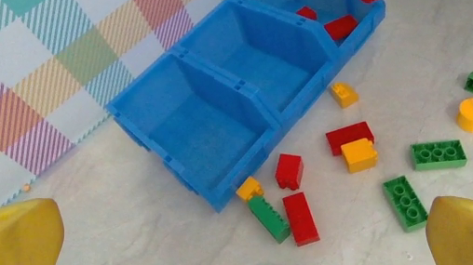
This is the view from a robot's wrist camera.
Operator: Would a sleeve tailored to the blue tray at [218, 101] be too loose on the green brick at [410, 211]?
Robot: Yes.
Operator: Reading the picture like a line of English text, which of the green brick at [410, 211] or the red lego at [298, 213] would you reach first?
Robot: The red lego.
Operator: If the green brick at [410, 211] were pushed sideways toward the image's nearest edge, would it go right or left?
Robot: Right.
